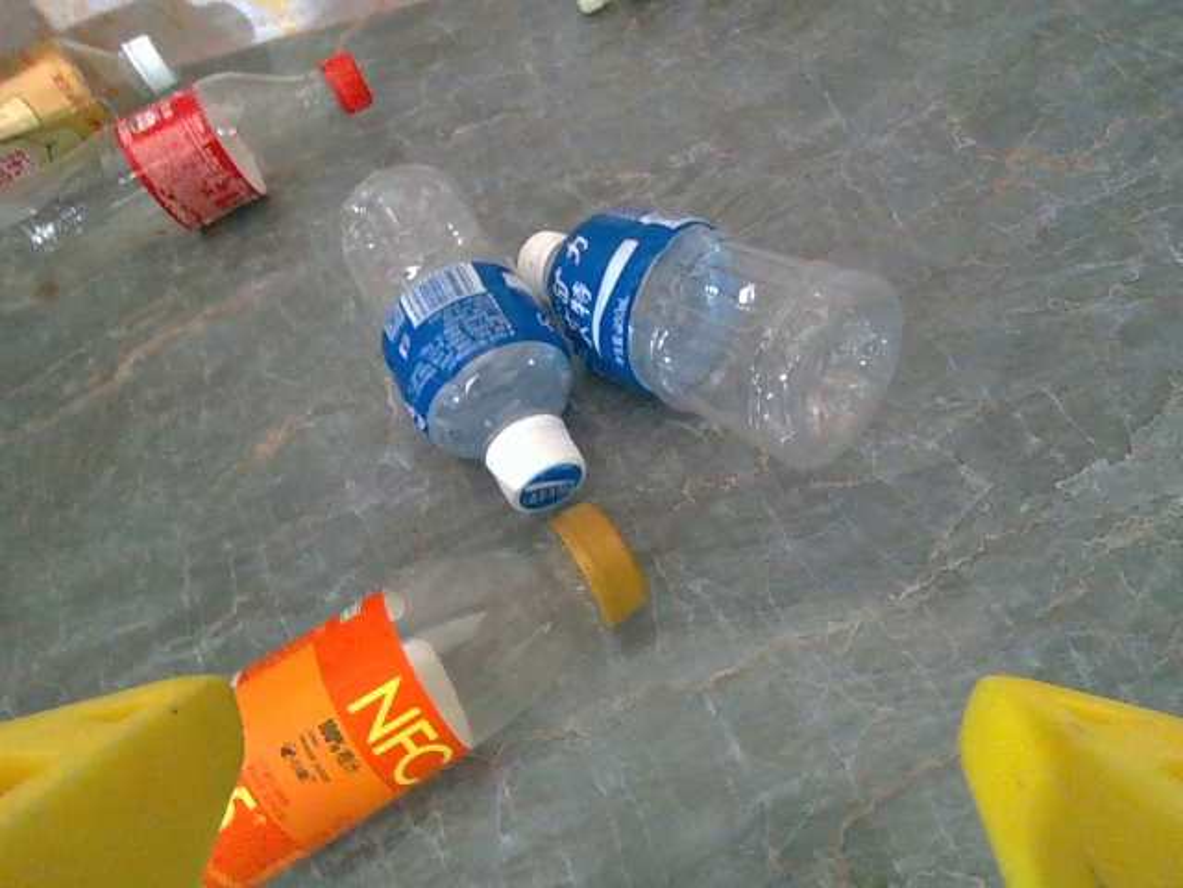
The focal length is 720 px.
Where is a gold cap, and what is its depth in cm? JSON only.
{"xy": [588, 535], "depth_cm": 23.4}
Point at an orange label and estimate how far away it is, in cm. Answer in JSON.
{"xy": [346, 731], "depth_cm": 20.0}
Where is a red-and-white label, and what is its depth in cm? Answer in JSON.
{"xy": [178, 158], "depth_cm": 36.9}
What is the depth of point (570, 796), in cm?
23.1
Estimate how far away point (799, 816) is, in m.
0.216
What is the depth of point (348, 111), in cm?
40.3
